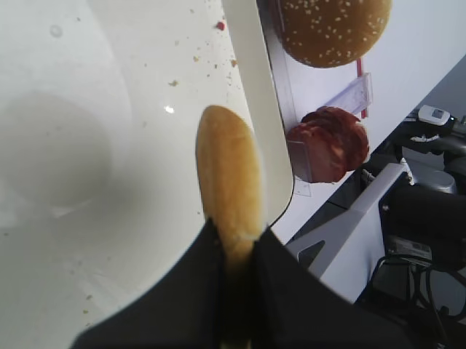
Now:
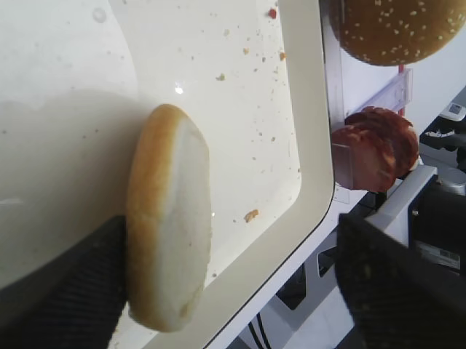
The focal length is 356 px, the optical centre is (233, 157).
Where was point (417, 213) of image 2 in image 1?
[387, 208]
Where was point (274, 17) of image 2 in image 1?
[222, 29]
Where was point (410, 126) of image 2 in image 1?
[357, 121]
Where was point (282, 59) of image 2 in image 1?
[234, 65]
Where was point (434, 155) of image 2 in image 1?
[422, 160]
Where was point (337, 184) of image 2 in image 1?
[297, 178]
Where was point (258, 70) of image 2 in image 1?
[210, 76]
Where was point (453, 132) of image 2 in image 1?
[438, 136]
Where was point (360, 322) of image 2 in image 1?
on the gripper
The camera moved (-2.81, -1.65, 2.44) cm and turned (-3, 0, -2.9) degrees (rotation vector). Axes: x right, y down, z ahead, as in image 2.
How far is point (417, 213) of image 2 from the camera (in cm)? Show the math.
Same point in image 1: (387, 208)
Lens distortion: small
Without the rotation = (387, 208) rotated by (3, 0, 2.9) degrees = (384, 197)
Parallax in x = 384 - 417 = -33 px
Pixels from centre = 384 - 233 = 151 px
Depth = (focal length * move right - pixels from centre * move ahead) / parallax = (356 * (-2.81) - 151 * 2.44) / (-33) = (-1000.36 - 368.44) / (-33) = -1368.8 / (-33) = 41.5 cm
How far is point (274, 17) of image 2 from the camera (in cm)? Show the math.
Same point in image 1: (222, 29)
Lens distortion: small
Without the rotation = (222, 29) rotated by (3, 0, 2.9) degrees = (229, 7)
Parallax in x = 229 - 274 = -45 px
Pixels from centre = 229 - 233 = -4 px
Depth = (focal length * move right - pixels from centre * move ahead) / parallax = (356 * (-2.81) - (-4) * 2.44) / (-45) = (-1000.36 - (-9.76)) / (-45) = -990.6 / (-45) = 22.0 cm
